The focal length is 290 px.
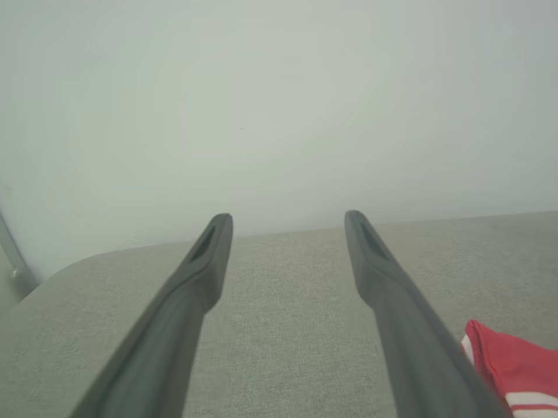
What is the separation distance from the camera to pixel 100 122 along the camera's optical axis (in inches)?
22.81

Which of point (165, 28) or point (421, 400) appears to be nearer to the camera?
point (421, 400)

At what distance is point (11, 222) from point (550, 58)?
1251 mm

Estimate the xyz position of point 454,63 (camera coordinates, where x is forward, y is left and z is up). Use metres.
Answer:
(0.540, -0.358, 0.298)

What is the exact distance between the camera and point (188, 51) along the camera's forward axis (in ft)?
1.731

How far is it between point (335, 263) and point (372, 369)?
6.24 inches

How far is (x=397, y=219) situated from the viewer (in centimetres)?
68.0

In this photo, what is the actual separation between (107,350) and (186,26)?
517 millimetres

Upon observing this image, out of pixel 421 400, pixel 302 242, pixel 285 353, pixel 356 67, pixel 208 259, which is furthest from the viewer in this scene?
pixel 356 67

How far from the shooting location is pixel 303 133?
23.29 inches

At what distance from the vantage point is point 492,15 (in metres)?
0.505

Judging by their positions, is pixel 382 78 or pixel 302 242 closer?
pixel 302 242

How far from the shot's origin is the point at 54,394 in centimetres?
26.0

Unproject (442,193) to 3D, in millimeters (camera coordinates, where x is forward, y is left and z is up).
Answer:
(657, -393, 37)

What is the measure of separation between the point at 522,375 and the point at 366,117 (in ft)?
1.642

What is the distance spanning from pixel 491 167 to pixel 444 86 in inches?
9.32

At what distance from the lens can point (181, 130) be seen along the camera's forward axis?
587mm

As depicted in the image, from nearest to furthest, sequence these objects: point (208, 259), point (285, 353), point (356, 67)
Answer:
point (208, 259)
point (285, 353)
point (356, 67)

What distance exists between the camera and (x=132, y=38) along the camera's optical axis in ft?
1.700

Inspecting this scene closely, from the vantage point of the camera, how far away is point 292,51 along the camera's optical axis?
0.530 m

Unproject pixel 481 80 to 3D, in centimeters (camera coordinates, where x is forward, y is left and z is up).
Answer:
(55.5, -42.8, 27.2)

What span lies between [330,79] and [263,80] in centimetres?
13.1

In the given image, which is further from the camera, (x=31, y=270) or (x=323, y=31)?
(x=31, y=270)
